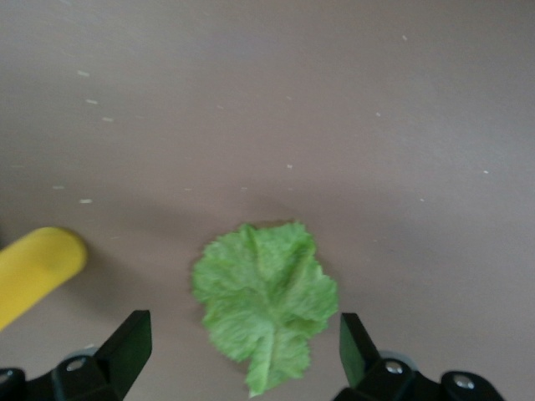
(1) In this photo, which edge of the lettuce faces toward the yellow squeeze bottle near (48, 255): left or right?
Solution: Left.
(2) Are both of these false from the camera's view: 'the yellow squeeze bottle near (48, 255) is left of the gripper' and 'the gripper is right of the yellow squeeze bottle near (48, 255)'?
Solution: No.
